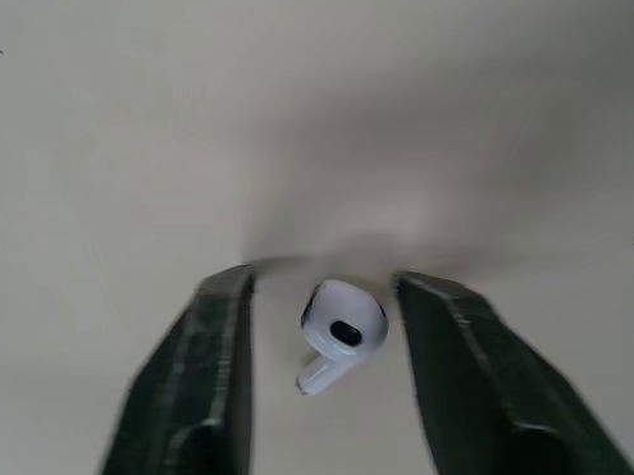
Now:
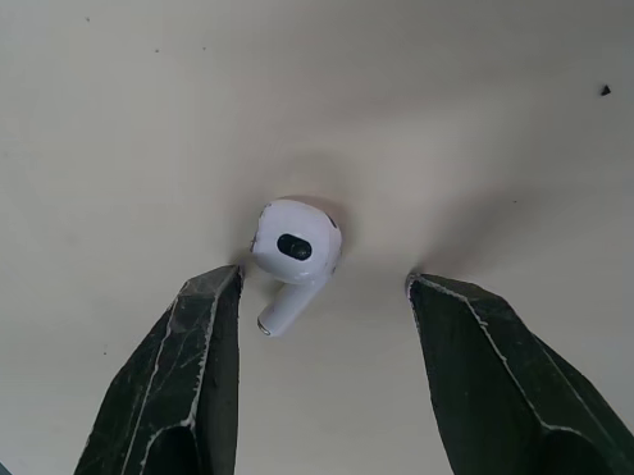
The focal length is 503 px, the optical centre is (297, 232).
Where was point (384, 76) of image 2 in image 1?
[436, 167]
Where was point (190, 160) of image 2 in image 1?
[235, 211]
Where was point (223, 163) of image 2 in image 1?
[267, 219]
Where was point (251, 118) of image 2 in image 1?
[303, 183]
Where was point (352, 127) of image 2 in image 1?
[396, 207]
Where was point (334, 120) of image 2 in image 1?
[381, 199]
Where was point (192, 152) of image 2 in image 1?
[239, 204]
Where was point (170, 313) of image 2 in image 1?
on the gripper
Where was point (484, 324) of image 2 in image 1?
on the gripper
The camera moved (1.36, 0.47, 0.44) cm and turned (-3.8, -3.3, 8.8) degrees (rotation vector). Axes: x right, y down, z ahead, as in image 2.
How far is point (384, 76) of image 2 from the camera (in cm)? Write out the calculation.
In image 1: (436, 167)
Lens distortion: small
Without the rotation = (436, 167) rotated by (3.8, 3.3, -8.8) degrees = (455, 108)
Shift in x = 455 - 384 = 71 px
Pixels from centre = 455 - 297 = 158 px
Depth = (focal length * move right - pixels from centre * move ahead) / shift = (503 * 1.36 - 158 * 0.44) / 71 = (684.08 - 69.52) / 71 = 614.56 / 71 = 8.7 cm
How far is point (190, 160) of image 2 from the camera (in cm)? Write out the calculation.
In image 1: (235, 211)
Lens distortion: small
Without the rotation = (235, 211) rotated by (3.8, 3.3, -8.8) degrees = (259, 185)
Shift in x = 259 - 190 = 69 px
Pixels from centre = 259 - 297 = -38 px
Depth = (focal length * move right - pixels from centre * move ahead) / shift = (503 * 1.36 - (-38) * 0.44) / 69 = (684.08 - (-16.72)) / 69 = 700.8 / 69 = 10.2 cm
